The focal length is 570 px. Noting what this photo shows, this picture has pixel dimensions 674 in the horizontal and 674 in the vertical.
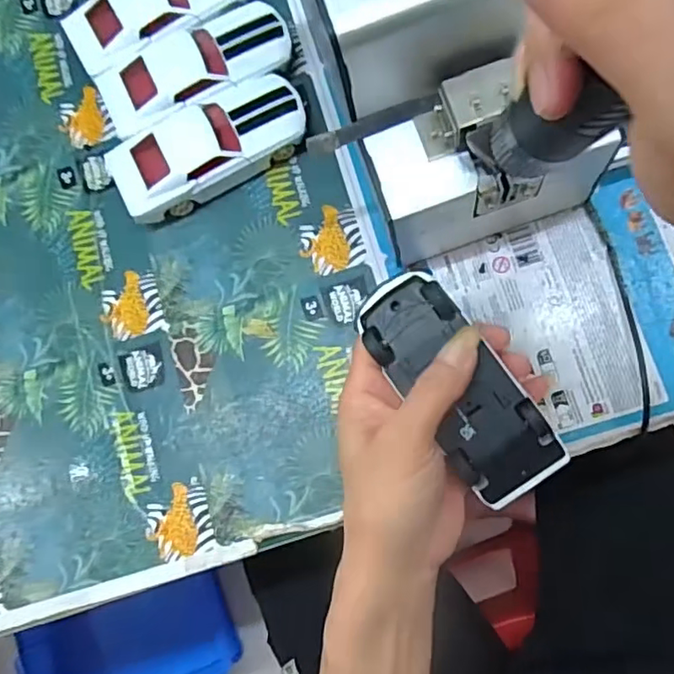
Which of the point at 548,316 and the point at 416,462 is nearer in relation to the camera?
the point at 416,462

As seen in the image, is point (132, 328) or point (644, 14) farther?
point (132, 328)

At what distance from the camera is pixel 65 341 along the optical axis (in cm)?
39.8

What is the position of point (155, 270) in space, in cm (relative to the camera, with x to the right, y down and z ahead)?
(-12.1, -4.5, 39.5)

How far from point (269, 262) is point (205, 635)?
92.3 cm

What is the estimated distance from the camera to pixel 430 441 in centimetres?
26.8

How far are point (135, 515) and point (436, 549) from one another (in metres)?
0.194

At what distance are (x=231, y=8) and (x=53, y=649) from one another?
114.7 cm

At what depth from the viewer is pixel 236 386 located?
1.219 feet

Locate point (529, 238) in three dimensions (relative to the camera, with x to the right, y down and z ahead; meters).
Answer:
(0.122, -0.063, 0.357)

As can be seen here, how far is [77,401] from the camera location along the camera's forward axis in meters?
0.388

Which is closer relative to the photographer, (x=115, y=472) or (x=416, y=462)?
(x=416, y=462)

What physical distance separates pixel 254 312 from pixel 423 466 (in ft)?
0.547

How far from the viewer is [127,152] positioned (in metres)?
0.381

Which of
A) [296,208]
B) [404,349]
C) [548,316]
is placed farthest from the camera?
[296,208]

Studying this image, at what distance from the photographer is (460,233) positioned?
358mm

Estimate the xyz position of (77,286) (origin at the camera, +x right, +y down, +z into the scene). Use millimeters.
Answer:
(-176, -34, 402)

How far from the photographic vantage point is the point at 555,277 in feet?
1.152

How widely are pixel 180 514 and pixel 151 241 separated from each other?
7.14 inches

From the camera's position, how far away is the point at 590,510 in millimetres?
499

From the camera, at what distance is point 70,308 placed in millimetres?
402

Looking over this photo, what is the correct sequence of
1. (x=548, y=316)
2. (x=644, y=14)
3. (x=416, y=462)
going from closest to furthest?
(x=644, y=14) → (x=416, y=462) → (x=548, y=316)

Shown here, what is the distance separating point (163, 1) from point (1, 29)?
0.142 meters
